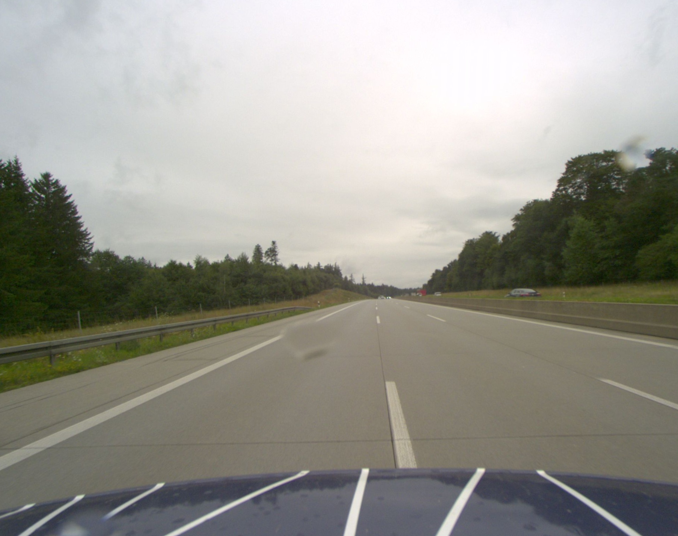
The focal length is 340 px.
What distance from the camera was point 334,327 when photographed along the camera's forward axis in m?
17.3

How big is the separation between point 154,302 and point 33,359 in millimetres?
73972

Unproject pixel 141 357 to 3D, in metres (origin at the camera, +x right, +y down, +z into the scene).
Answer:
(-5.59, 2.62, 10.12)

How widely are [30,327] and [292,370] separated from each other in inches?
2145

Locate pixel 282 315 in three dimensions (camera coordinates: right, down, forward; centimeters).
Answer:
(-433, 384, 2716)

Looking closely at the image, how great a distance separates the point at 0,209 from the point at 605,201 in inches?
3805

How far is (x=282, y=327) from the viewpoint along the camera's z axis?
18457mm

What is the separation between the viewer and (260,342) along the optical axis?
1300cm

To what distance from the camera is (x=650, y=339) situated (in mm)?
9790

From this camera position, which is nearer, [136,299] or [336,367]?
[336,367]

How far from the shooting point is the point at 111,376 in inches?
317

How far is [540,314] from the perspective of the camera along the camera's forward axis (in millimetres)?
16910

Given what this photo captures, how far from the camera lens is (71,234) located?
60.7 metres

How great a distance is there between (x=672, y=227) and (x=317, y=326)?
61.7 m

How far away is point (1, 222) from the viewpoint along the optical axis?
44340mm

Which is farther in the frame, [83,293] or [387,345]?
[83,293]

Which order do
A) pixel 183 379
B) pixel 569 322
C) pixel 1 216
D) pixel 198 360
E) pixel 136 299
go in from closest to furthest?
pixel 183 379 → pixel 198 360 → pixel 569 322 → pixel 1 216 → pixel 136 299

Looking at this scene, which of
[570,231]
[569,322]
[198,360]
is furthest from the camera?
[570,231]

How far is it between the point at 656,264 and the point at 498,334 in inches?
2106

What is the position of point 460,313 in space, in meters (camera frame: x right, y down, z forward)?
(8.95, 3.38, 23.99)

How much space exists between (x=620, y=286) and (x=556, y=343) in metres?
55.7

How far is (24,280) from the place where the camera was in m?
42.7

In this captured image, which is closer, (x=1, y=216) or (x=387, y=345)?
(x=387, y=345)
